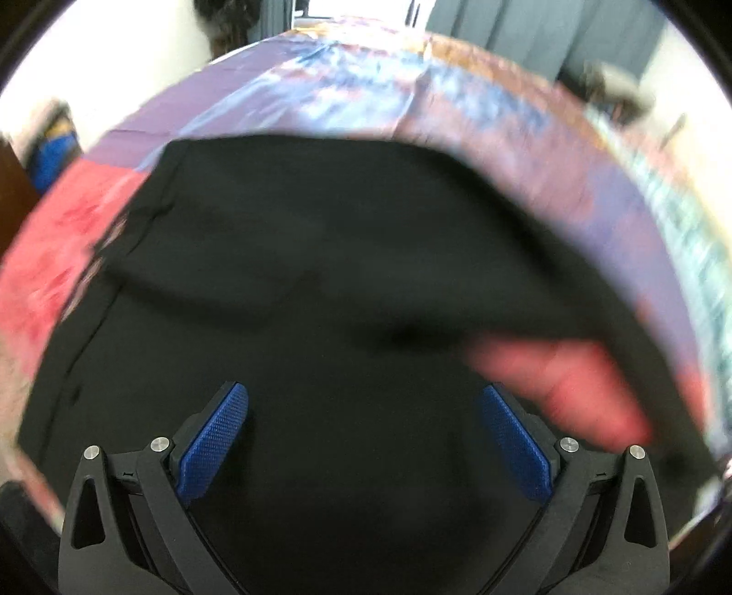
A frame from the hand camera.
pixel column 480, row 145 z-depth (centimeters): 33
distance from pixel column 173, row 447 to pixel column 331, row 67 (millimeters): 618
